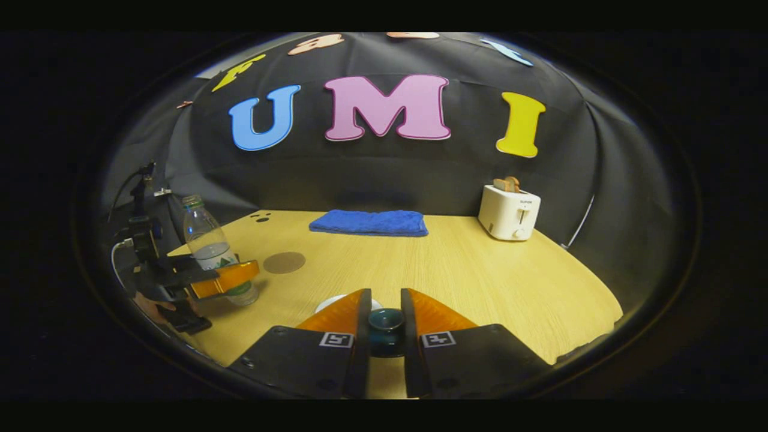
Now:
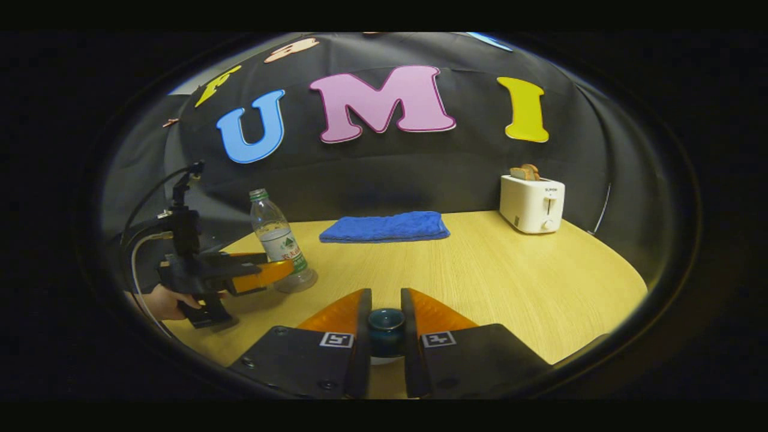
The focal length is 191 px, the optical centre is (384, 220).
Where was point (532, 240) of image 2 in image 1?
[503, 246]
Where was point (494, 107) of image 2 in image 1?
[491, 120]
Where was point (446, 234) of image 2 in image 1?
[425, 233]
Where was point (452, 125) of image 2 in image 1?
[447, 135]
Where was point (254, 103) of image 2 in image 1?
[269, 95]
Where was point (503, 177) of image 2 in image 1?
[485, 187]
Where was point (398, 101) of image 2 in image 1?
[403, 108]
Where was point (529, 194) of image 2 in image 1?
[505, 204]
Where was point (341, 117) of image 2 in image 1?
[347, 118]
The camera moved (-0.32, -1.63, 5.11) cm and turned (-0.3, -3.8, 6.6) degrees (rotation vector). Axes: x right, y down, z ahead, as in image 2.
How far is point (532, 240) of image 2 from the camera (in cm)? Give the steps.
Match in image 1: (503, 246)
Lens distortion: too large to triangulate
Depth ≈ 37.0 cm
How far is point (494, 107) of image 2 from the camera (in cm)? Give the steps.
Match in image 1: (491, 120)
Lens distortion: too large to triangulate
Depth ≈ 42.0 cm
